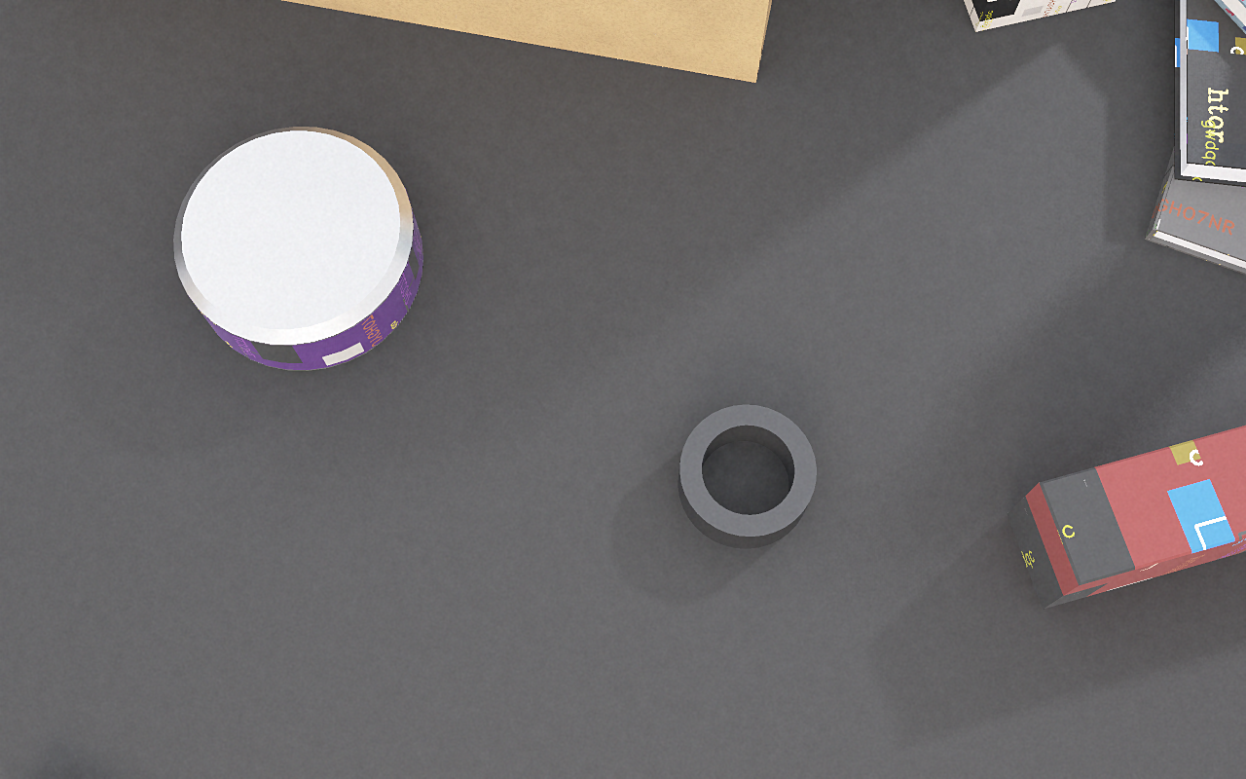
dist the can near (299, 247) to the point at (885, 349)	21 cm.
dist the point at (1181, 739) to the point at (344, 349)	32 cm.
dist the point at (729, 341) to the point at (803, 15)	14 cm.
